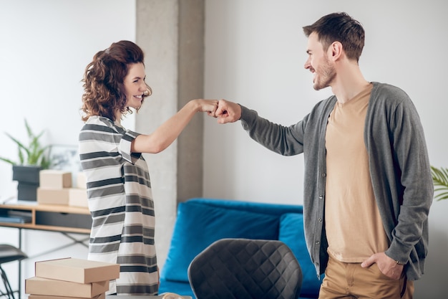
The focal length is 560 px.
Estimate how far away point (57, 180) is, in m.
4.430
